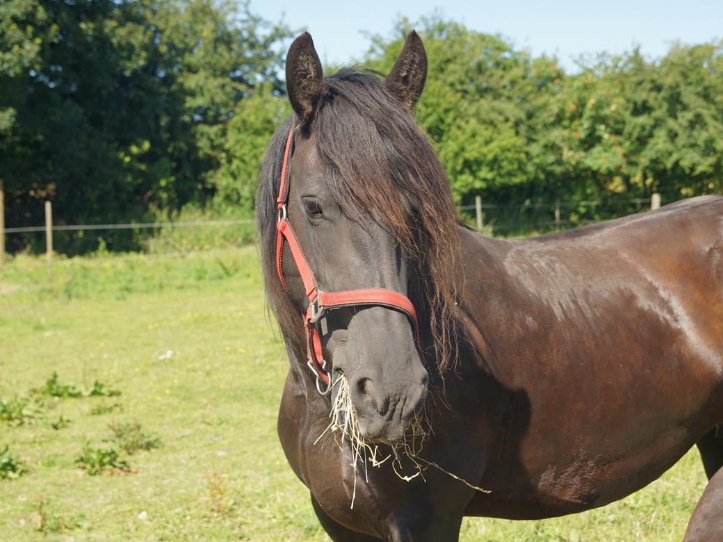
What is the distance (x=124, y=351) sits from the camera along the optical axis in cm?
853

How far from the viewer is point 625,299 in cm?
273

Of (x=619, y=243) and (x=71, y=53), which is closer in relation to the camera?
(x=619, y=243)

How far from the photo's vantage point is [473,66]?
20459 millimetres

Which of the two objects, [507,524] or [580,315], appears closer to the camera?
[580,315]

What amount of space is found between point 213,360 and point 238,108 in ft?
54.8

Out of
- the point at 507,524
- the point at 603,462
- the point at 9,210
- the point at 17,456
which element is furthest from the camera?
the point at 9,210

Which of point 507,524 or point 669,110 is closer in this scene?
point 507,524

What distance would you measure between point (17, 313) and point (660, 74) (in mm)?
17976

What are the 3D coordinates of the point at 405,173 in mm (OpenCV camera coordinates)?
(124, -276, 1875)

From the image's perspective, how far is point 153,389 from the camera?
7.00 m

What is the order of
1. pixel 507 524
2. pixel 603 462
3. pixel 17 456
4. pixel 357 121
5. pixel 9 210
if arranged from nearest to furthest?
pixel 357 121
pixel 603 462
pixel 507 524
pixel 17 456
pixel 9 210

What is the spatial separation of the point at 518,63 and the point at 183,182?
1146 cm

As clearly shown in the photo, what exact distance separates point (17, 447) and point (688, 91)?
777 inches

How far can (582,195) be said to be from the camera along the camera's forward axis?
2090 cm

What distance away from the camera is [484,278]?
252cm

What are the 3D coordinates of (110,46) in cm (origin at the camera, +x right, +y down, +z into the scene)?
(-747, -670, 1966)

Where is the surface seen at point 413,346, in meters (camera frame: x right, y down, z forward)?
(0.14, 0.19, 1.72)

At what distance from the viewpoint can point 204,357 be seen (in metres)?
8.18

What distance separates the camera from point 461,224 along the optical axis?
8.47 feet

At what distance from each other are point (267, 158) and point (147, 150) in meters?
20.0

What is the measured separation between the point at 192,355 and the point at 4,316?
452 cm

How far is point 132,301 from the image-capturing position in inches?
472
